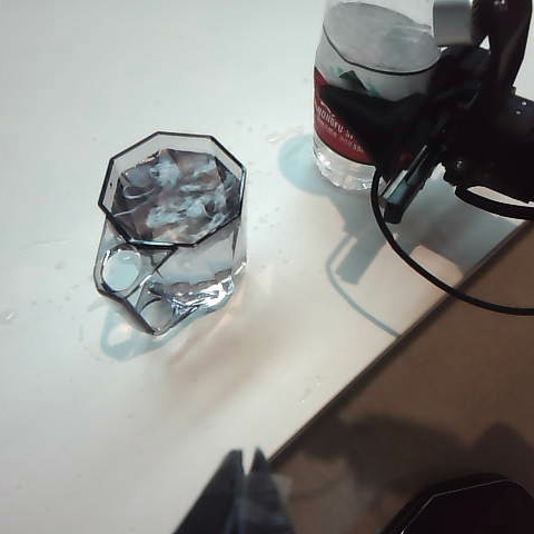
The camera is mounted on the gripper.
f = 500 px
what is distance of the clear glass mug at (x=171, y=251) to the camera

269 millimeters

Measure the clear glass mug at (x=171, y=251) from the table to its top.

100 millimeters

